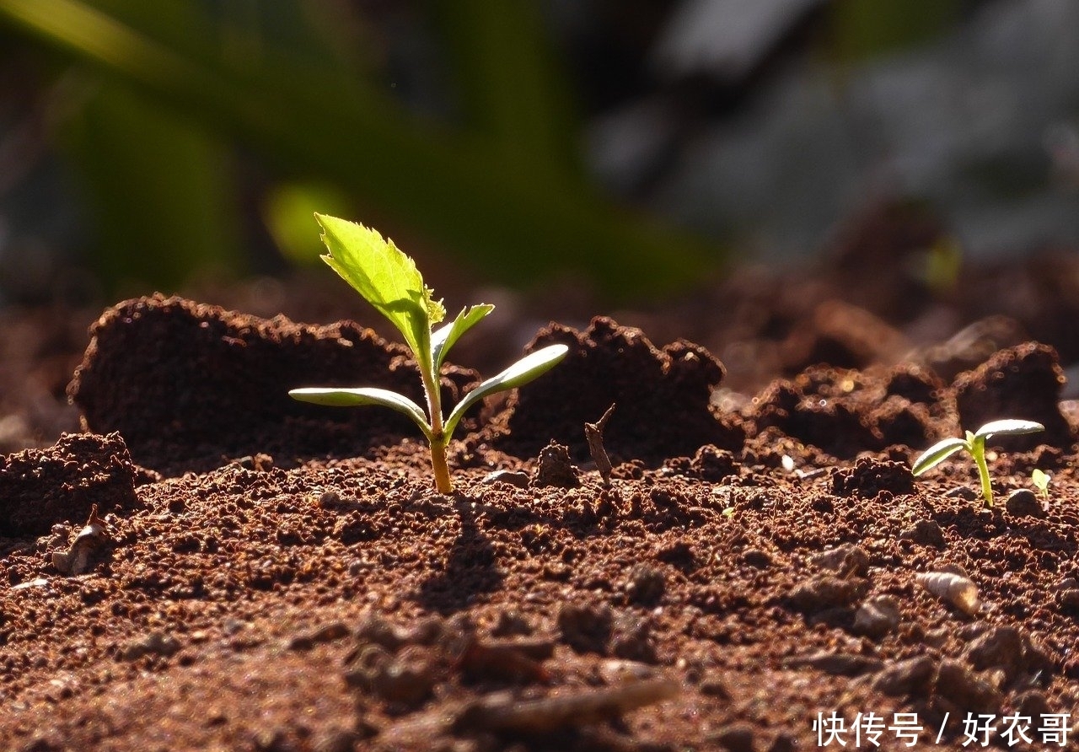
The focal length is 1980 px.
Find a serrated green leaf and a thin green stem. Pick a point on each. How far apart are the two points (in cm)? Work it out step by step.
Serrated green leaf: at (383, 281), depth: about 29.4 cm
Thin green stem: at (437, 434), depth: about 29.9 cm
Difference in the image plane: about 2.4 cm
Depth difference = 29.9 - 29.4 = 0.5 cm
Distance = sqrt(difference in the image plane^2 + depth difference^2) = sqrt(2.4^2 + 0.5^2) = 2.5 cm
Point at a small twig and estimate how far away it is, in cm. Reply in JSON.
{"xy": [598, 446], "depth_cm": 31.1}
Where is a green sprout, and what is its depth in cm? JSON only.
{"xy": [416, 328], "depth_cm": 29.4}
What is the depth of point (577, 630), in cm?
26.4
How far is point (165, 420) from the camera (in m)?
0.342
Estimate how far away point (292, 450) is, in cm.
33.6
